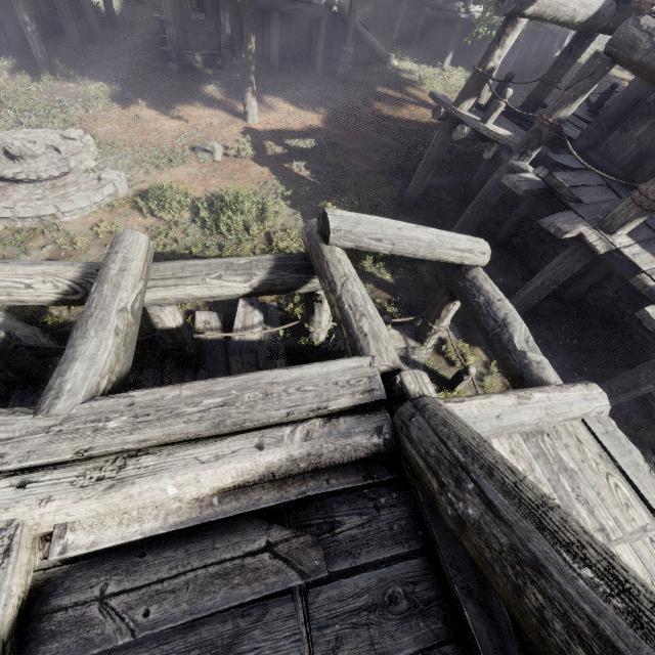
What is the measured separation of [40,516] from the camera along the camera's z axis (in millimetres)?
1662

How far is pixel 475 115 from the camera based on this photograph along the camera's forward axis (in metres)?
7.84

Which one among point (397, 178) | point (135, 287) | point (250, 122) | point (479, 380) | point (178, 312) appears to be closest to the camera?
point (135, 287)

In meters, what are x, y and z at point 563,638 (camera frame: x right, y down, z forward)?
(0.78, 1.02, 1.08)

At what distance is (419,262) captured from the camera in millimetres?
8539

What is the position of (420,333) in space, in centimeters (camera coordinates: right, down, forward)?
(185, 11, 656)

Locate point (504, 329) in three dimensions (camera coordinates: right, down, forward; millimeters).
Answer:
(2274, 20, 4219)

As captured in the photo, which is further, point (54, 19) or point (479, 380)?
point (54, 19)

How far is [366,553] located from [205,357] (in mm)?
4563

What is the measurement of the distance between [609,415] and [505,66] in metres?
22.2

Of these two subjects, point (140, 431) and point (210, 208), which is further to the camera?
point (210, 208)

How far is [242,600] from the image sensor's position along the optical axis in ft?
5.53

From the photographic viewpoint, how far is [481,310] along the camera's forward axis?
449 centimetres

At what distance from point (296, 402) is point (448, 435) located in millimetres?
992

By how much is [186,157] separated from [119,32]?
12881 millimetres

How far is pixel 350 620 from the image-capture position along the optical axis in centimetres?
175

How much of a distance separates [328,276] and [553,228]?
4.51 m

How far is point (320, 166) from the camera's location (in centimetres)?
1109

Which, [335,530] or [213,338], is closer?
[335,530]

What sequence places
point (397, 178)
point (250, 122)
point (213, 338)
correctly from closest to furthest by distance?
1. point (213, 338)
2. point (397, 178)
3. point (250, 122)

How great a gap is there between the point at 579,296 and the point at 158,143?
43.0ft

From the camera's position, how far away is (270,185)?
392 inches

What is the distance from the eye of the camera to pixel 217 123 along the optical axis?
1208 centimetres
